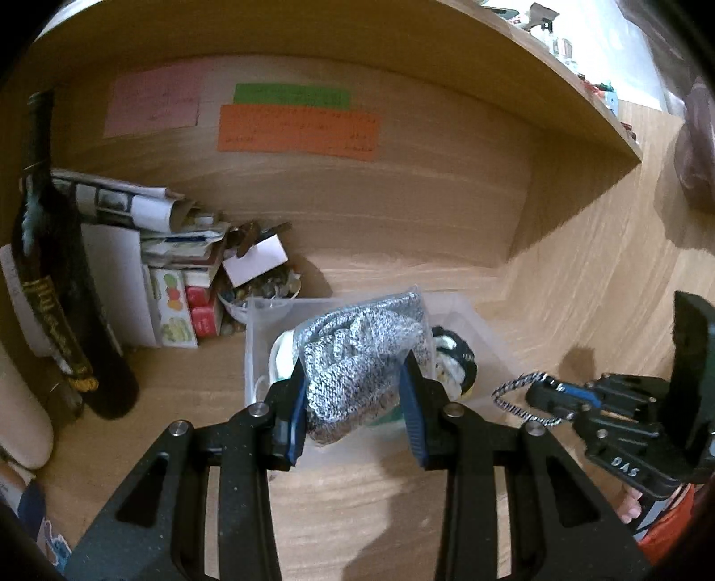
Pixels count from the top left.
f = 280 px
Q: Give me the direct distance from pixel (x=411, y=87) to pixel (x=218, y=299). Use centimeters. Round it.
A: 37 cm
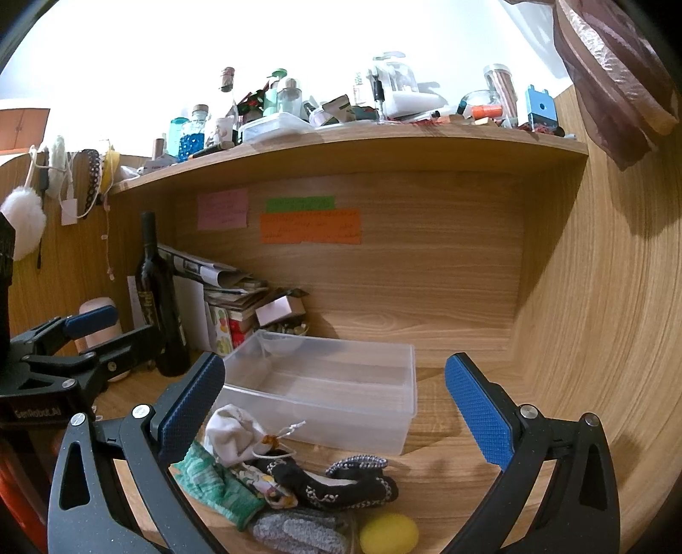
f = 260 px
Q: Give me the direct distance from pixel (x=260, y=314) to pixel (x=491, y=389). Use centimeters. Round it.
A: 46 cm
